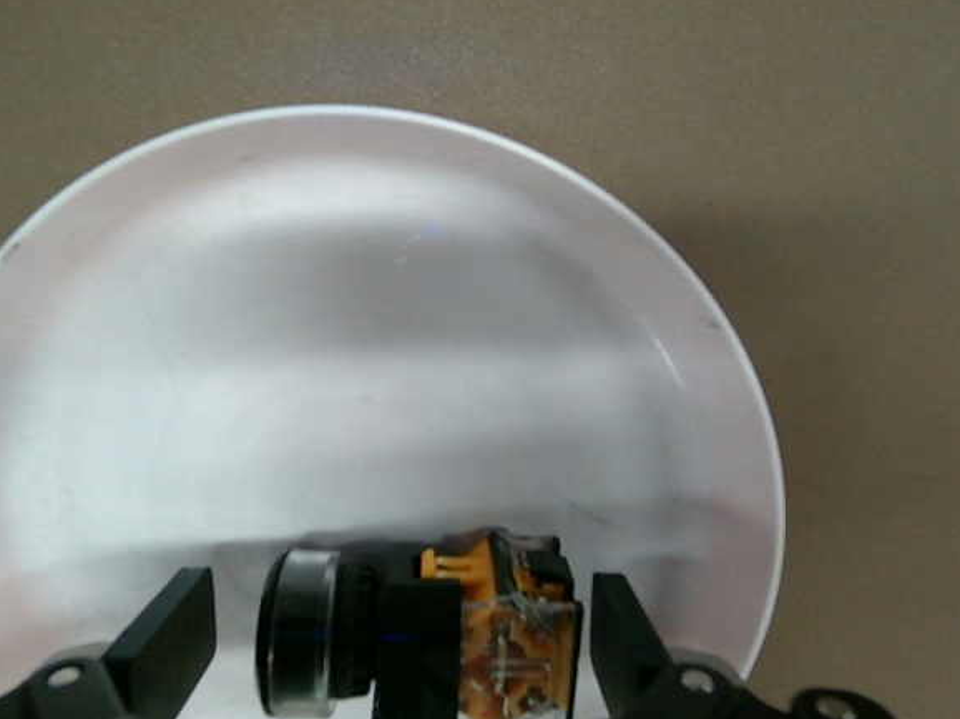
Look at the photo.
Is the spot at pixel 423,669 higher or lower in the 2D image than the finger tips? In the 2D image, the spot at pixel 423,669 appears lower than the finger tips.
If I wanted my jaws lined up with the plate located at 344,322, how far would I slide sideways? Approximately 13mm to the left.
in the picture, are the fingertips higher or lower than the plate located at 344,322 In the picture, the fingertips appear lower than the plate located at 344,322.
